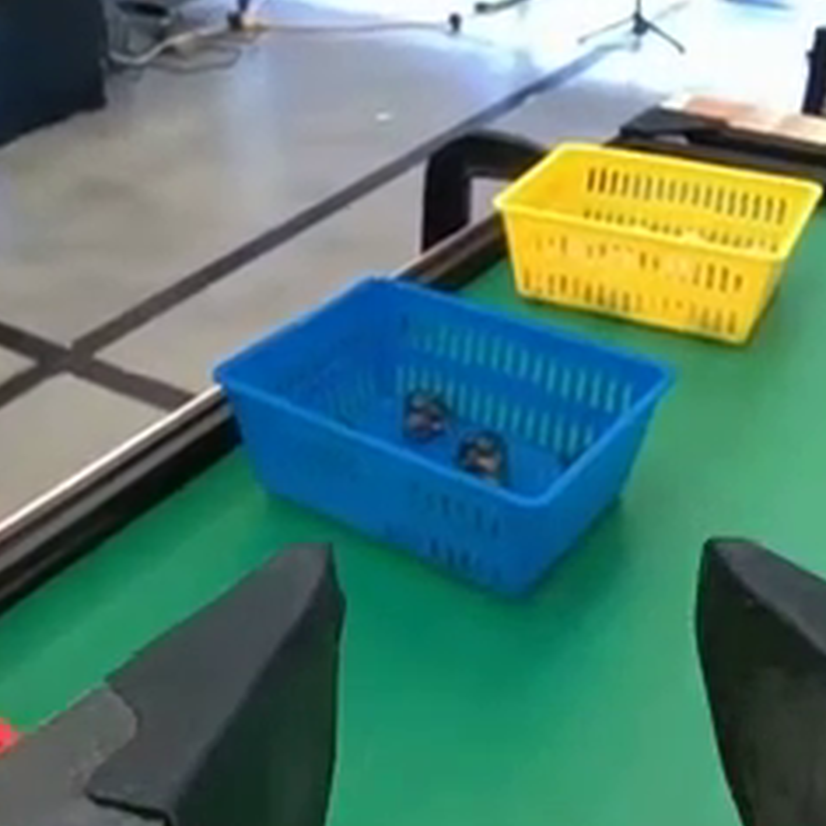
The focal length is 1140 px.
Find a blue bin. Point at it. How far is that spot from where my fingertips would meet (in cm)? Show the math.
Where the fingertips would meet: pixel (519, 598), depth ≈ 11.0 cm
Blue bin: pixel (530, 386), depth ≈ 51.5 cm
Forward = object depth − fingertip depth = 51.5 − 11.0 = 40.5 cm
Right of the fingertips ≈ 4.2 cm
Down from the fingertips ≈ -2.5 cm
Straight-line distance = √(forward² + right² + down²) = √(40.5² + 4.2² + (-2.5)²) = 40.8 cm
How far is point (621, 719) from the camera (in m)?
0.385
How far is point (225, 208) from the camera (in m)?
2.668
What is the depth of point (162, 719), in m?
0.070
